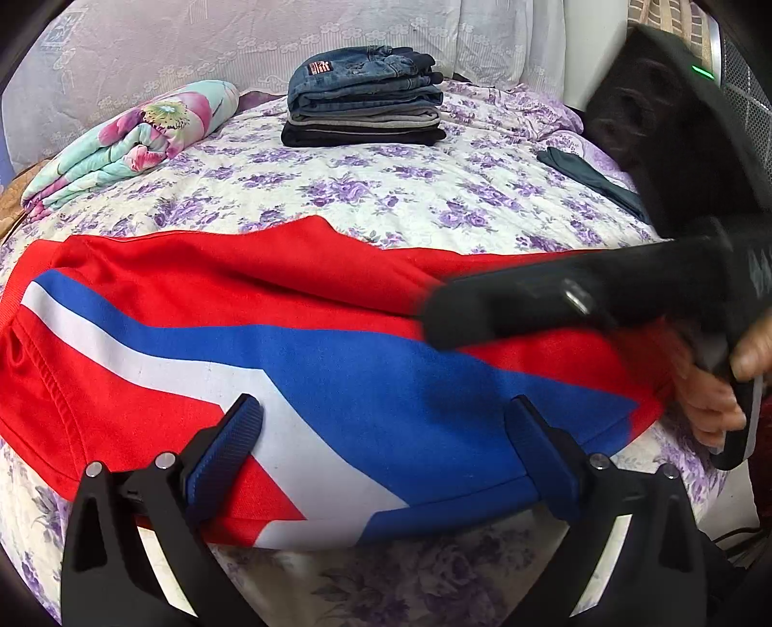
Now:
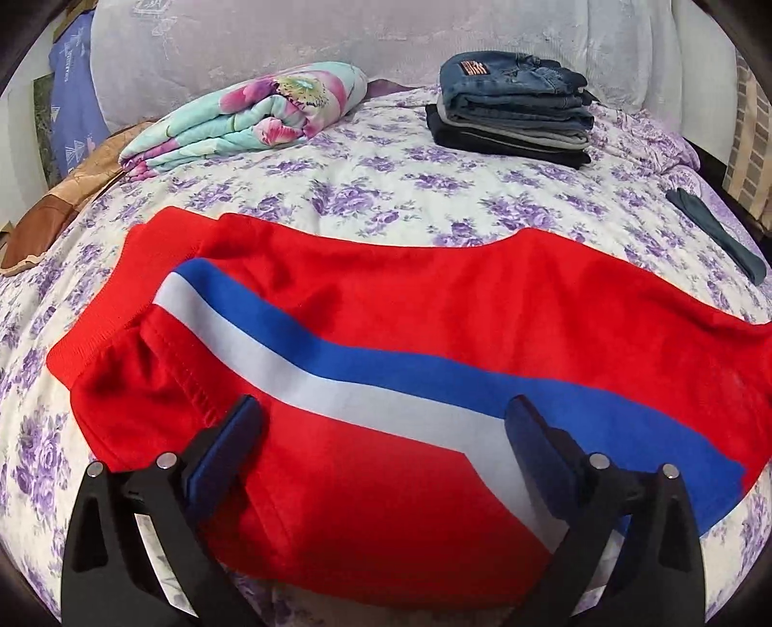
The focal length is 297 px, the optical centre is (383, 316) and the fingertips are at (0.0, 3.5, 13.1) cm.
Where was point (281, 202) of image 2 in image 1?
[129, 221]
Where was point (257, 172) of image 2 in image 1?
[121, 198]
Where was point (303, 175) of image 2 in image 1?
[153, 195]
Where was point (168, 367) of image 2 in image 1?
[27, 350]
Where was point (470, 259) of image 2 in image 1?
[262, 239]
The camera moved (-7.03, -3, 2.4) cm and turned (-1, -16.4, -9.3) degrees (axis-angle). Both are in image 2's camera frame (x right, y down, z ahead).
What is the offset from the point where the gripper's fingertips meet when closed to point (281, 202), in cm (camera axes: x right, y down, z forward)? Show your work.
Match in image 1: (129, 221)
Lens distortion: too large to triangulate
Depth by eye ≈ 21.4 cm
Right of the camera ≈ -8.1 cm
Down from the camera ≈ -9.1 cm
Offset = (right, down, depth) - fingertips = (-8.1, -9.1, 21.4) - (0.0, 3.5, 13.1) = (-8.1, -12.6, 8.3) cm
If I closed now, would that point be between the fingertips? no
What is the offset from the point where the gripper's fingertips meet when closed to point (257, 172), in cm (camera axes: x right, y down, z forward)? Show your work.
Match in image 1: (121, 198)
Lens distortion: too large to triangulate
Depth by eye ≈ 26.9 cm
Right of the camera ≈ -13.3 cm
Down from the camera ≈ -15.3 cm
Offset = (right, down, depth) - fingertips = (-13.3, -15.3, 26.9) - (0.0, 3.5, 13.1) = (-13.3, -18.8, 13.8) cm
If I closed now, would that point be between the fingertips? no
